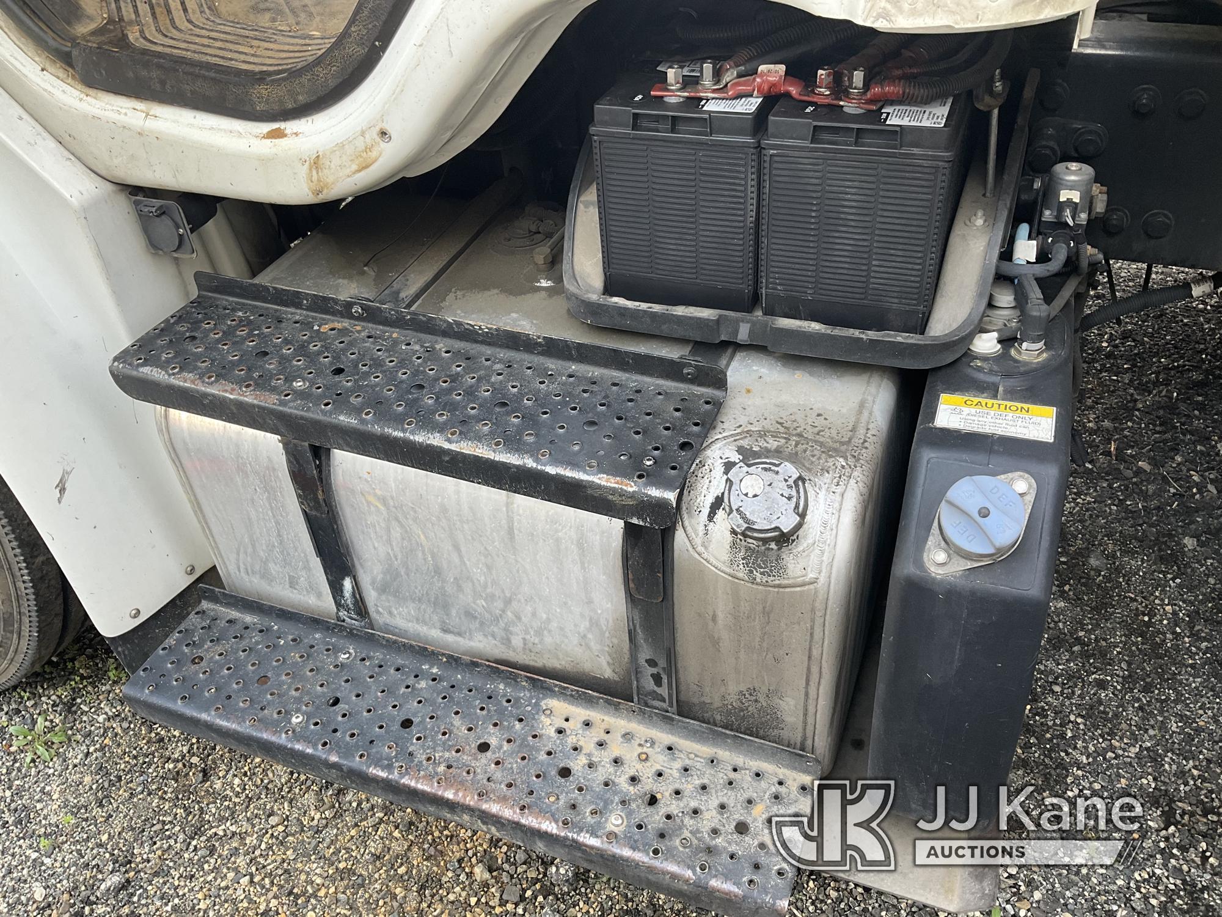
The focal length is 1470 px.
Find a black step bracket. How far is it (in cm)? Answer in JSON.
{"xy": [432, 396], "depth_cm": 152.9}
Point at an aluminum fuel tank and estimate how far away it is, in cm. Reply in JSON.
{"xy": [566, 561], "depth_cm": 151.7}
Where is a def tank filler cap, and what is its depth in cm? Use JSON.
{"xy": [979, 521], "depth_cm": 132.0}
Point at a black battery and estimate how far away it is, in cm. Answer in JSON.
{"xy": [858, 209], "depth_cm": 141.2}
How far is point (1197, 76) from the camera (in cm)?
165.1
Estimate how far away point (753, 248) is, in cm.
148.9
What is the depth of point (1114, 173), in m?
1.751
